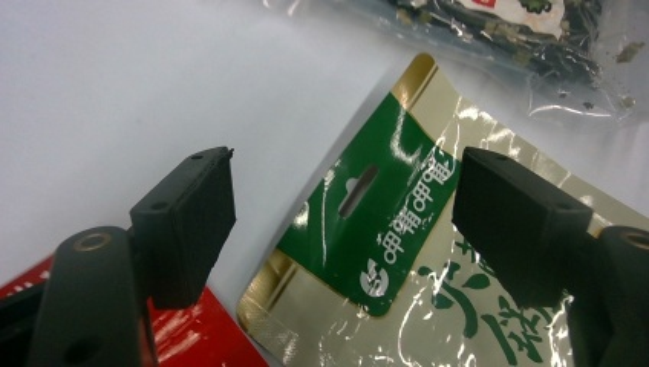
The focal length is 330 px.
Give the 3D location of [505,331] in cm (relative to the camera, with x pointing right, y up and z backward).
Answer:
(6.8, -5.5, -12.3)

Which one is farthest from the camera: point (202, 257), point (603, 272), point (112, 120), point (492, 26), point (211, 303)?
point (492, 26)

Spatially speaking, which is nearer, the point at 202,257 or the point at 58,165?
the point at 202,257

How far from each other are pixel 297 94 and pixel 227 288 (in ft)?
0.285

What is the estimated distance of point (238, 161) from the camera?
136 mm

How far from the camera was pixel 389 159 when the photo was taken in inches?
5.17

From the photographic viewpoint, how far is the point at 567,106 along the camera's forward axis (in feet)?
0.504

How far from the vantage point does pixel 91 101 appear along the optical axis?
13.6cm

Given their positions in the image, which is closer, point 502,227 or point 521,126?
point 502,227

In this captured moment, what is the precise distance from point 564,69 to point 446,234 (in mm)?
100

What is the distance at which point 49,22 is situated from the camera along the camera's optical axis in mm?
146

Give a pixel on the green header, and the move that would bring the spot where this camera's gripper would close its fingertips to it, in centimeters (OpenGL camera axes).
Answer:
(383, 230), offset (1.8, -2.2, -2.0)

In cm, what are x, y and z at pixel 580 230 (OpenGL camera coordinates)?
(5.6, -1.0, -7.2)

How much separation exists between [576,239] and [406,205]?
0.064m

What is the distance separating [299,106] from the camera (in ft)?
0.485

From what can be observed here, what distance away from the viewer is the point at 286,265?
0.386ft

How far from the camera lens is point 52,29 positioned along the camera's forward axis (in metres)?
0.145

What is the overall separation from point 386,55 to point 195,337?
0.146 m
